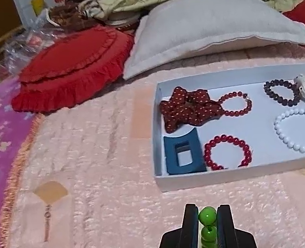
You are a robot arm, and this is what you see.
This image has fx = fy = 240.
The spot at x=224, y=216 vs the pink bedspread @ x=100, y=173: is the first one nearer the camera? yes
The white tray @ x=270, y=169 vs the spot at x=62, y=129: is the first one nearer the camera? yes
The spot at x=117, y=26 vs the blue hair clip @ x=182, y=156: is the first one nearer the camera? no
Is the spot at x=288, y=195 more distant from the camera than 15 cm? yes
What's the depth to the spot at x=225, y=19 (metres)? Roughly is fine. approximately 0.45 m
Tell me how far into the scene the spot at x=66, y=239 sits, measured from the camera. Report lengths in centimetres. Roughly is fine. approximately 28 cm
